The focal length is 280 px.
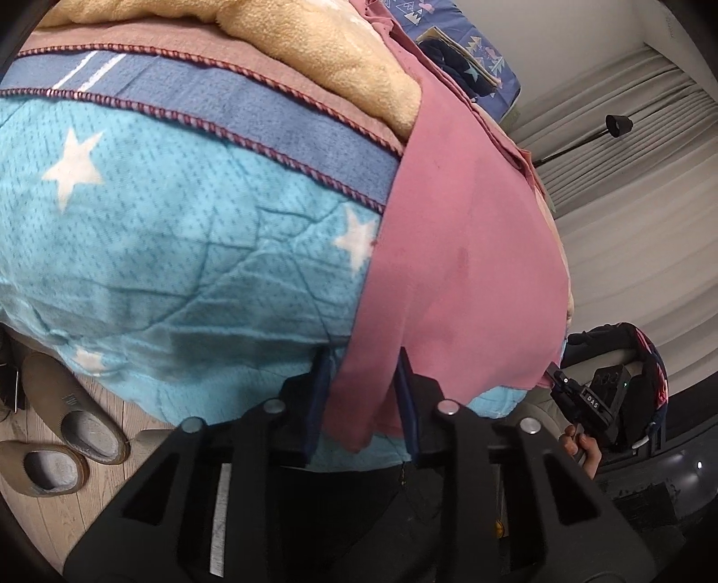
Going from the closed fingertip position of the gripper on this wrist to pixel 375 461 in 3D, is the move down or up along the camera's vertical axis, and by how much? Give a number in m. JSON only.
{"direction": "down", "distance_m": 0.059}

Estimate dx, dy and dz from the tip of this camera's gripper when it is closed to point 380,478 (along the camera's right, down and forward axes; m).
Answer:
(0.014, 0.093, 0.020)

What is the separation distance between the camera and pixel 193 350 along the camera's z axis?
0.07 metres

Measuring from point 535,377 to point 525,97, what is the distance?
1963 millimetres

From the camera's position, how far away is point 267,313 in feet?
0.25

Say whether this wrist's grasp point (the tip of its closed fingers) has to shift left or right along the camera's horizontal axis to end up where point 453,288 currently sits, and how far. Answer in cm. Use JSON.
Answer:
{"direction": "right", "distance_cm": 4.2}

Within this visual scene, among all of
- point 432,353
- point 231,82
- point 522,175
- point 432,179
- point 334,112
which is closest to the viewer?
point 231,82

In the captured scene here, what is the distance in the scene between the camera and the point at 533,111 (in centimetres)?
132.7

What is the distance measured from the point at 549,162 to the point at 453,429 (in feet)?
5.84

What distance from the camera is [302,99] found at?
0.251 feet

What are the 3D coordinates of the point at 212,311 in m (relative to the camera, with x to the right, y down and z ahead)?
(-0.039, 0.007, 0.066)

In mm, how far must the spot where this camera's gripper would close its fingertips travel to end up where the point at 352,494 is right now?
90

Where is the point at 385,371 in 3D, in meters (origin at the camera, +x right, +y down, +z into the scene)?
(0.010, 0.033, 0.101)

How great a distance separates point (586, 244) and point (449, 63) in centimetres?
111.7

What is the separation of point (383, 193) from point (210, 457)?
0.332 ft

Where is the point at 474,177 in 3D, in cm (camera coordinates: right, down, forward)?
(5.7, -5.3, 12.2)

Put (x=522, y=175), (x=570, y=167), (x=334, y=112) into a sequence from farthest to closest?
(x=570, y=167), (x=522, y=175), (x=334, y=112)

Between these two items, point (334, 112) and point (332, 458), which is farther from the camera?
point (332, 458)

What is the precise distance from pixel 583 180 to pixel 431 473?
5.238ft

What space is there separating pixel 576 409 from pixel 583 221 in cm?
122.5

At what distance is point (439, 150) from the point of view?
0.11 metres

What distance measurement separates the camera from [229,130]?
0.06 meters

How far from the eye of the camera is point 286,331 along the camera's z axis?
0.273 ft

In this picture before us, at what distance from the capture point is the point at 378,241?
93mm

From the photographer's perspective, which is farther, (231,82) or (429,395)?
(429,395)

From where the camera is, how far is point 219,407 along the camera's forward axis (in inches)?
3.14

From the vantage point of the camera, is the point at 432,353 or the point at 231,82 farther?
the point at 432,353
